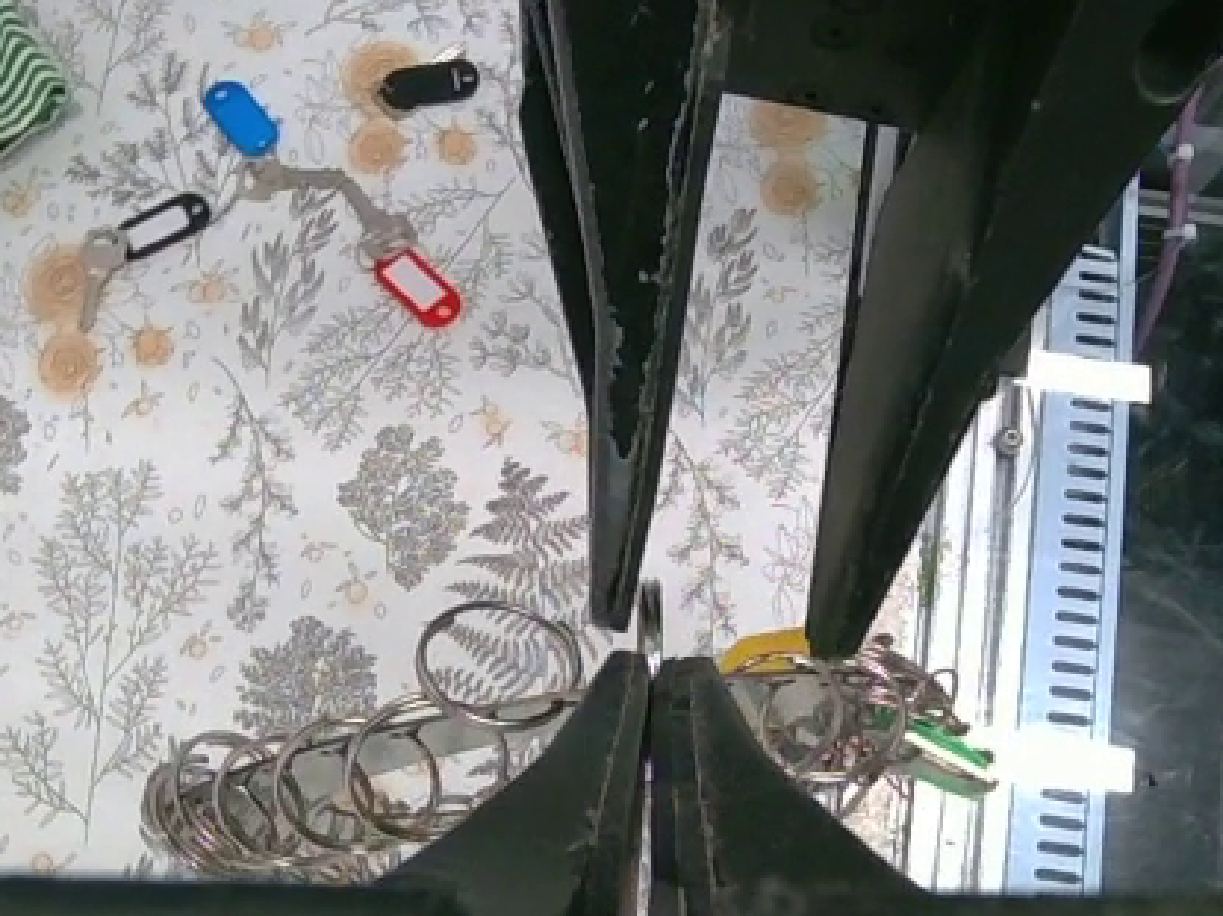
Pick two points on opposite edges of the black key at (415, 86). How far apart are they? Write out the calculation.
Actual span ≈ 5.0 cm
Edge pixels: (378, 94), (479, 75)
Apparent span = √((479 - 378)² + (94 - 75)²) = 103 px
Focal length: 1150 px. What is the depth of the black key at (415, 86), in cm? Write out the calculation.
Depth = focal length × actual span / apparent span = 1150 × 5.0 / 103 = 55.8 cm
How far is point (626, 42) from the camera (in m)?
0.10
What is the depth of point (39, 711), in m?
0.49
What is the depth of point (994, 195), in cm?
11.1
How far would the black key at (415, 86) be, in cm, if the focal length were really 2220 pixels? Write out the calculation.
Depth = focal length × actual span / apparent span = 2220 × 5.0 / 103 = 107.8 cm
